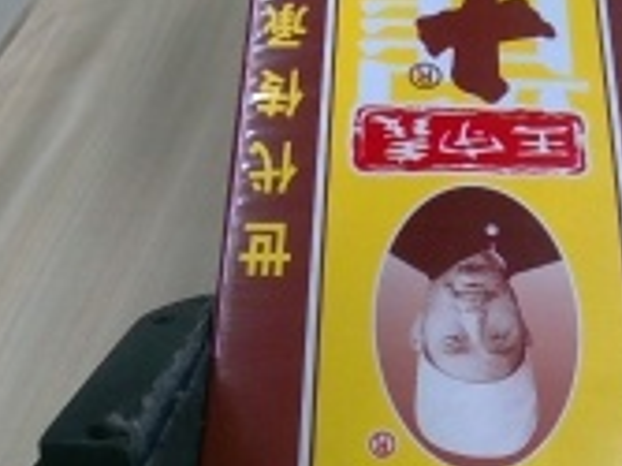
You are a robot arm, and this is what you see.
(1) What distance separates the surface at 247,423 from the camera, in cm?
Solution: 8.3 centimeters
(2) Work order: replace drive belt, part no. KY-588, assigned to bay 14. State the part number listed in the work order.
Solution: KY-588
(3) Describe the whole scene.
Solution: A yellow and maroon package with Chinese characters appears upside down, showing an oval portrait of a person in a white cap and a red label with white writing. A dark, scuffed object, possibly a gripper finger, sits against its left side. A pale, wood-grained surface lies behind them.
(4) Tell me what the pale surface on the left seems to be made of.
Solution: It seems to be made of wood or a wood-look laminate with a light grain.
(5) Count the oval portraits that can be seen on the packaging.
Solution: Just one
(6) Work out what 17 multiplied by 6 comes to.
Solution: 102
